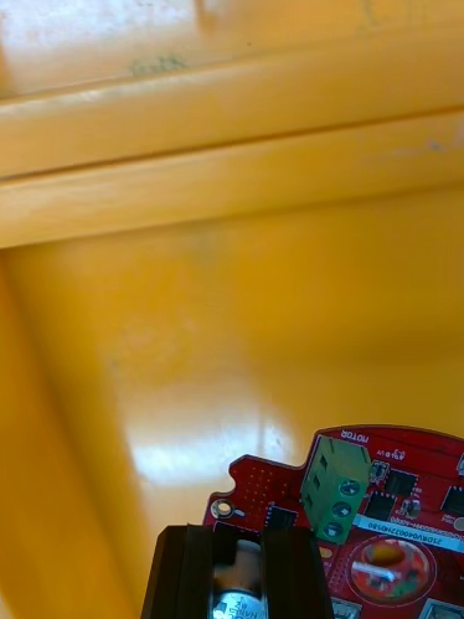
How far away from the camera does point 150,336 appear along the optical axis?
0.20 meters

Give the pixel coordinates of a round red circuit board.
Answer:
[414, 547]

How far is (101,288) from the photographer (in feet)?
0.62

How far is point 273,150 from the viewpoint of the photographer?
10.3 centimetres

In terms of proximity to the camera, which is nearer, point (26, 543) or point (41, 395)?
point (26, 543)

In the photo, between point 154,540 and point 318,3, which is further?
point 154,540

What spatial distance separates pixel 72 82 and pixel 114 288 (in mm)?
73

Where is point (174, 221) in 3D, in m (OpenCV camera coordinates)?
(-0.013, -0.020, 0.112)

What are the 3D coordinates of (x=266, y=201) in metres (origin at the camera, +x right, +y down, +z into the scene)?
(0.008, -0.024, 0.108)

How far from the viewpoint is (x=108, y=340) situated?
0.655ft

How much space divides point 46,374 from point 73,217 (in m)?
0.12

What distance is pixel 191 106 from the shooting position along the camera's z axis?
101mm

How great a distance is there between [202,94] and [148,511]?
0.662ft

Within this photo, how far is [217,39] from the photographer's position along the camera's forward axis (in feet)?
0.50

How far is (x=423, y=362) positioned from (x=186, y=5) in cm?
15.4

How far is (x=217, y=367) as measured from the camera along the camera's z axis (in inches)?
7.93

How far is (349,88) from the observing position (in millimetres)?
98
